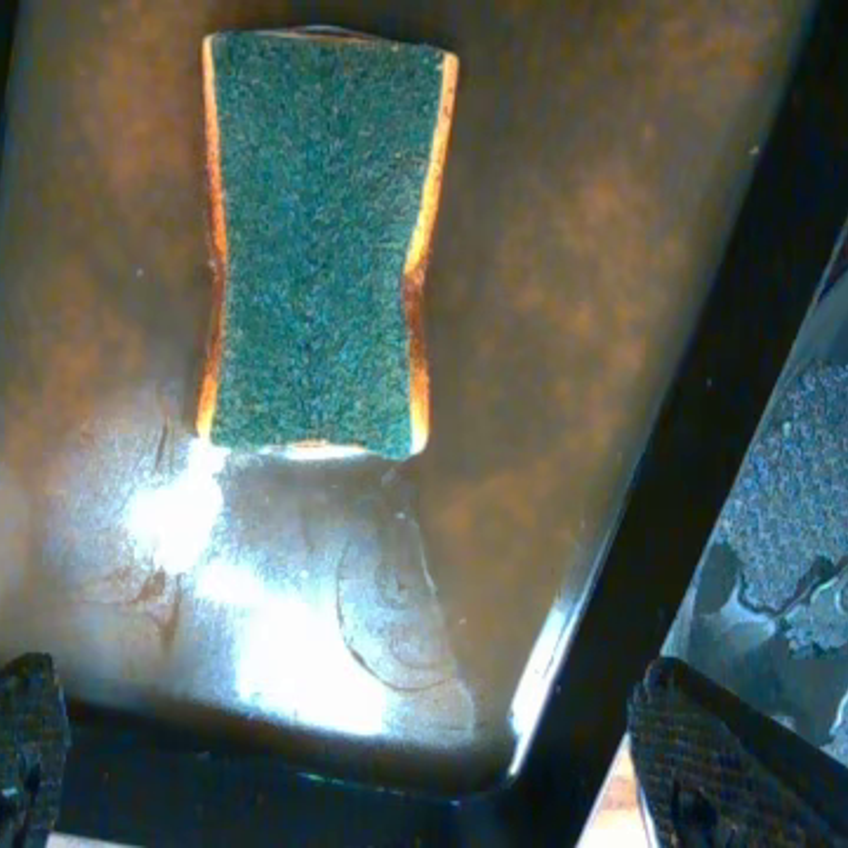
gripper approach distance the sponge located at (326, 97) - 9 centimeters.
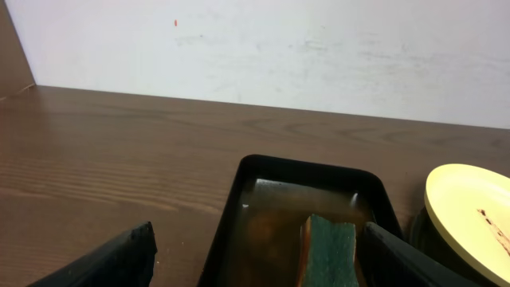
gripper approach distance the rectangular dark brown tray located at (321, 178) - 23 centimeters.
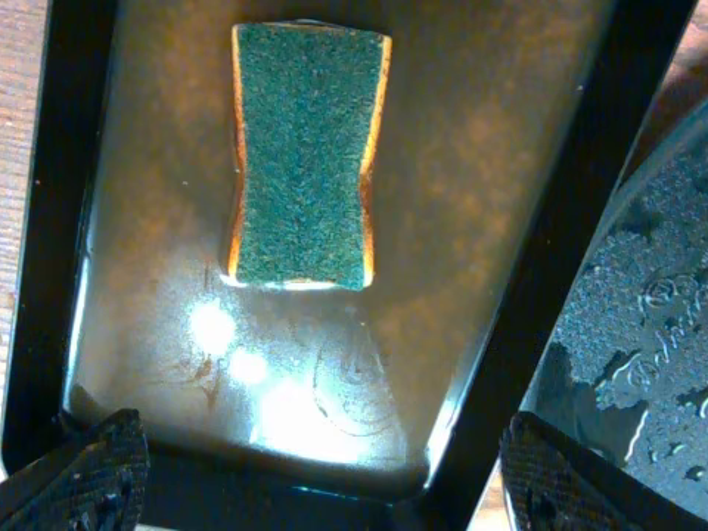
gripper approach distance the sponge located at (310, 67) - 9 centimeters.
